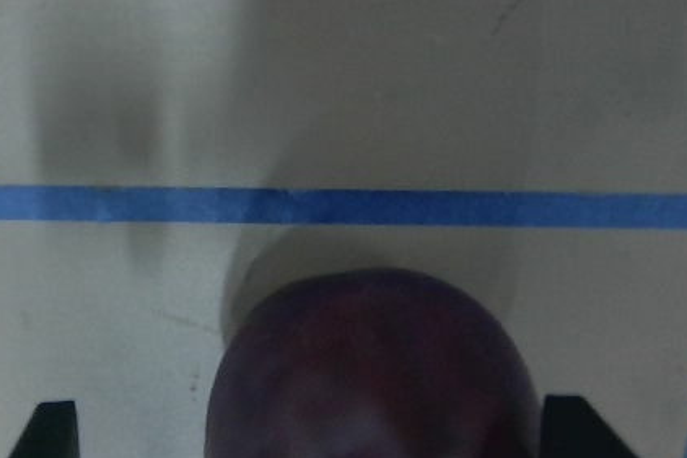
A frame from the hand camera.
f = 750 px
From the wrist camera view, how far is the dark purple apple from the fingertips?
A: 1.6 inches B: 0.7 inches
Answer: B
